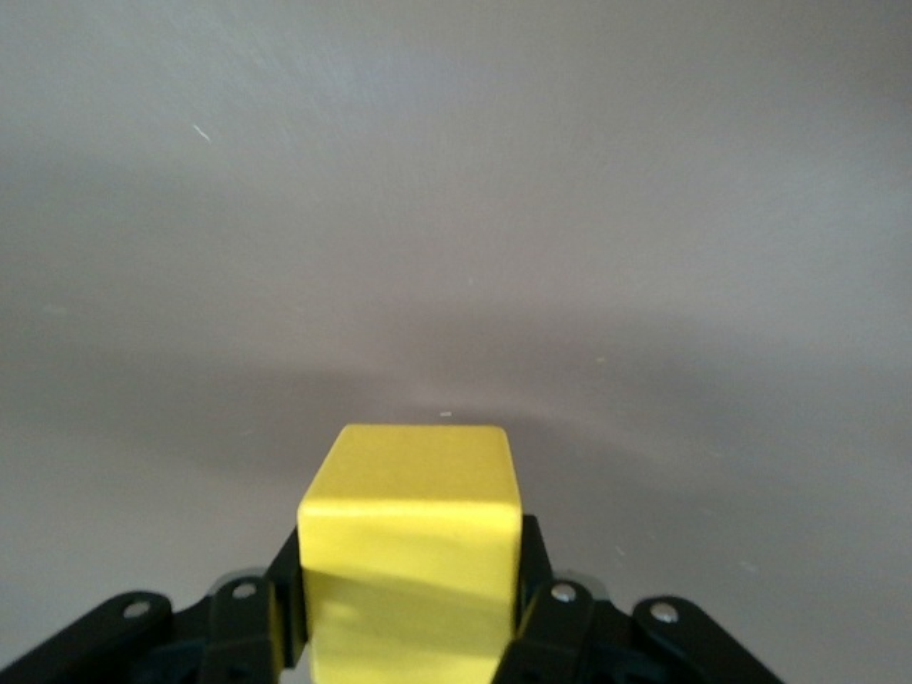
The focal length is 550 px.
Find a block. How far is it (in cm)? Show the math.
Position in the image: (409, 513)
Edges: (301, 554), (517, 554)
Apparent size = 517 - 301 = 216 px
Physical size ≈ 4.9 cm
Distance from the camera = focal length * physical size / apparent size = 550 * 4.9 / 216 = 12.5 cm
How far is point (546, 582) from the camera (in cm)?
11.8
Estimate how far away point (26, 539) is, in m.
0.239
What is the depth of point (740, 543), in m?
0.235
